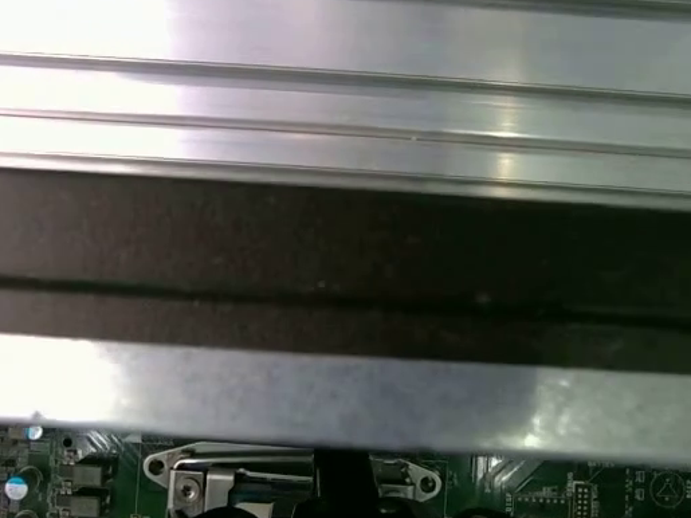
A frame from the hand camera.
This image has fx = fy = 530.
Is the separation between point (483, 94) and the camera under 400 mm? Return JSON. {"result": true}
camera to point (416, 160) distance pls
Answer in millimeters. Return JSON. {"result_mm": 223}
Please tell me the depth of point (405, 102) as seen from the camera. Answer in millimeters. Return JSON. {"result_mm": 220}
What's the z-distance of point (396, 55) from the camera (millimeters)? Return JSON. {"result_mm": 218}
